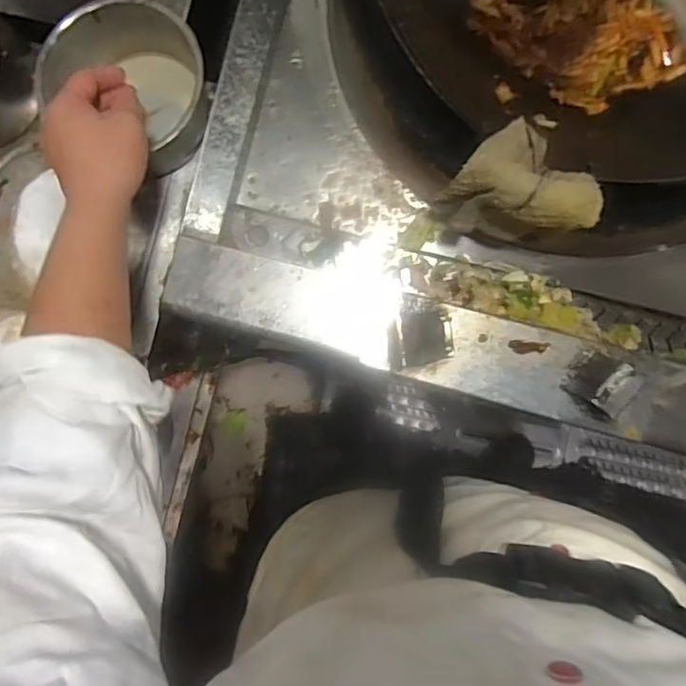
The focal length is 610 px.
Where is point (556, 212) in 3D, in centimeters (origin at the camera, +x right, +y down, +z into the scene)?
(15.9, -10.0, 47.2)

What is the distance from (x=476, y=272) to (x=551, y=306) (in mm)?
83

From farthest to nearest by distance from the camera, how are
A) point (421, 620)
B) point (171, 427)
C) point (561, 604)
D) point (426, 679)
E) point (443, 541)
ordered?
point (171, 427), point (443, 541), point (561, 604), point (421, 620), point (426, 679)

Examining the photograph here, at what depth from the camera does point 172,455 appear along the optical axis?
1.014 metres

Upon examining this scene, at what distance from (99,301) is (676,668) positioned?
36.2cm

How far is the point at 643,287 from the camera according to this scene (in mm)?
647

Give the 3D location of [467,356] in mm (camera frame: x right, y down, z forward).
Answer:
(118, 11, 606)

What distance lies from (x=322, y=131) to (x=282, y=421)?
0.864 meters

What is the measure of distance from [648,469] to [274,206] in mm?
1133

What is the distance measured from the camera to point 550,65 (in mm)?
579

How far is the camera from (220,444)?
1.417 metres

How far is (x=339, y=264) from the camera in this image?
651mm

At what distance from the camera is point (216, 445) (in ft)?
4.637

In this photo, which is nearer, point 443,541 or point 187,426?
point 443,541

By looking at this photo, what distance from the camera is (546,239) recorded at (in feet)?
2.016

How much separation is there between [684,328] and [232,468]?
1.032 m

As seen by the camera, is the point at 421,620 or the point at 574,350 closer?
the point at 421,620

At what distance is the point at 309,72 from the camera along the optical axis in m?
0.638

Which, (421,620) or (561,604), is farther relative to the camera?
(561,604)

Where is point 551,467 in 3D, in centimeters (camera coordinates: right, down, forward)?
(45.6, 27.3, 141.5)

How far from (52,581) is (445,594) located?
7.60 inches

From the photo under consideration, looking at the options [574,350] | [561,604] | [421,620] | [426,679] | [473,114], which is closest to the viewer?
[426,679]

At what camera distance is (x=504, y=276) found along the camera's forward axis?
654 mm
